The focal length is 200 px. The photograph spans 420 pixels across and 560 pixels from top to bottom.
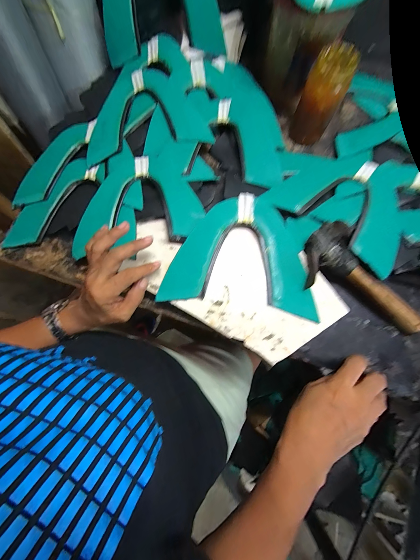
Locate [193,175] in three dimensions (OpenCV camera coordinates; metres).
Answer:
(-0.027, -0.173, 0.336)

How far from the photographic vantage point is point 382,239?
11.83 inches

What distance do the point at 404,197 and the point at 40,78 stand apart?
2.602 feet

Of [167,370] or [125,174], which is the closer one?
[125,174]

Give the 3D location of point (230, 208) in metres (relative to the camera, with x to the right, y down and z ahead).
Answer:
(0.030, -0.106, 0.302)

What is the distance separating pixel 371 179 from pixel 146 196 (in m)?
0.361

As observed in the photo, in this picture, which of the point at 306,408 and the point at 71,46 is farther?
the point at 71,46

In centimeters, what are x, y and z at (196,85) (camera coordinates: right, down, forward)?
(-2.4, -35.0, 36.4)

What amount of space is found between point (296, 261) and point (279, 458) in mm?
242

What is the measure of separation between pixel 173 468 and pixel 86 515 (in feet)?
0.669

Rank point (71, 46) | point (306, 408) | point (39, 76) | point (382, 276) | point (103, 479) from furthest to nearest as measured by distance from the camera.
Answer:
point (39, 76) → point (71, 46) → point (382, 276) → point (306, 408) → point (103, 479)

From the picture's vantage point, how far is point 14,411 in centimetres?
14.8

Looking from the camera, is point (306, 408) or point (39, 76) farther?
point (39, 76)

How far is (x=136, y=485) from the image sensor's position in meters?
0.143

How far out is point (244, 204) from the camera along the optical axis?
0.303 metres

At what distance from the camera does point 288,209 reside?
306 millimetres

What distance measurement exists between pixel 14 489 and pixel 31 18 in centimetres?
65.4

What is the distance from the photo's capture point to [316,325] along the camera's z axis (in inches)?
10.70

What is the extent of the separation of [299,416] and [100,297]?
0.894 feet

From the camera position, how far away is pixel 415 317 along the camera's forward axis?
27.2 cm

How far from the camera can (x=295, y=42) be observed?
31.1 centimetres

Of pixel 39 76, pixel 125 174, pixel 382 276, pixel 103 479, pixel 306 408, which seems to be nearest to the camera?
pixel 103 479

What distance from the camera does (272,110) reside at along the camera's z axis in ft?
1.275
